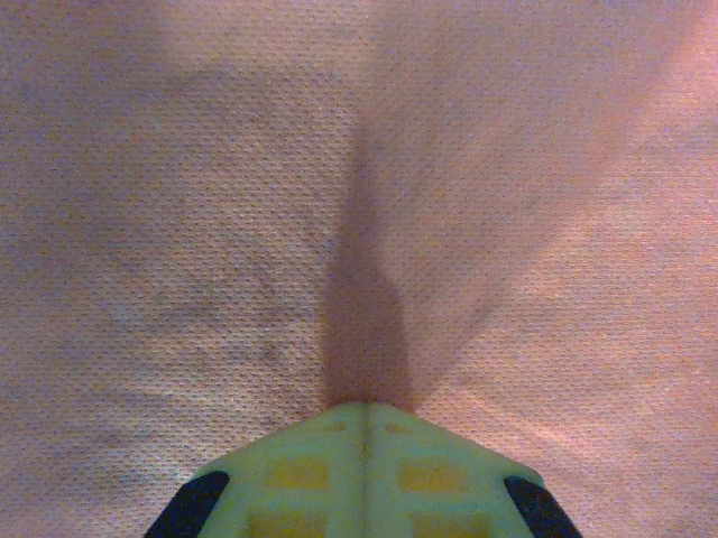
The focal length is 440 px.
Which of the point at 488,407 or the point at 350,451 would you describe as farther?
the point at 488,407

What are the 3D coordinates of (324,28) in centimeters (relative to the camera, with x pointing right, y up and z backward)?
(-0.7, 4.6, -8.3)

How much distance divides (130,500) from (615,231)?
0.119m

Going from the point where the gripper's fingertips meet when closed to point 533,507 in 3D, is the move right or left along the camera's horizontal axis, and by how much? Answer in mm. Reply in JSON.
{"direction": "right", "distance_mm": 21}

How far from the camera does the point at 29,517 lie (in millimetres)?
92

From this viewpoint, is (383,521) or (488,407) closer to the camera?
(383,521)

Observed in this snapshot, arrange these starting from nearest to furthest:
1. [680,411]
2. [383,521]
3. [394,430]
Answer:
[383,521], [394,430], [680,411]

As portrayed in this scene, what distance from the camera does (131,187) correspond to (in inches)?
3.36

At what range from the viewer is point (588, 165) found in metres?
0.090

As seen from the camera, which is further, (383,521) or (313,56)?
(313,56)

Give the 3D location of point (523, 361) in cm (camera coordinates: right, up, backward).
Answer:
(3.6, -2.0, -9.4)

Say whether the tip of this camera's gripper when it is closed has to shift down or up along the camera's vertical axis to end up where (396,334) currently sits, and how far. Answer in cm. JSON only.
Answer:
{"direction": "up", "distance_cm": 2.0}

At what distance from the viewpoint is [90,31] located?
0.081m

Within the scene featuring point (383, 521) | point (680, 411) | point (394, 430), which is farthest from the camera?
point (680, 411)

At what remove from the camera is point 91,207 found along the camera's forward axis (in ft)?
0.280

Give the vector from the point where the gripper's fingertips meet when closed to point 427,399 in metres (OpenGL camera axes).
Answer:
(0.014, 0.006, -0.001)

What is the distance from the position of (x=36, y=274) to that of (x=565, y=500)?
0.407ft

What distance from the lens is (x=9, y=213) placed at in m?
0.084

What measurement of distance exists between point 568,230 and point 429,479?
0.057 meters

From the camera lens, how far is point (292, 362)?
0.300 feet

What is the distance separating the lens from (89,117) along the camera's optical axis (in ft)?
0.272

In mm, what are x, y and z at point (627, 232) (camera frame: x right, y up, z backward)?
(57, 8, -92)

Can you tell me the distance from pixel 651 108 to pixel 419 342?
6.8 cm

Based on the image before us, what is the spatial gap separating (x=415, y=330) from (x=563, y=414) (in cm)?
3.9

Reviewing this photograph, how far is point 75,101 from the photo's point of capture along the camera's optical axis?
0.270 feet

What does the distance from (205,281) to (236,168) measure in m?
0.024

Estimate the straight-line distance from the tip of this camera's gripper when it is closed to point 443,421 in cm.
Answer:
1.7
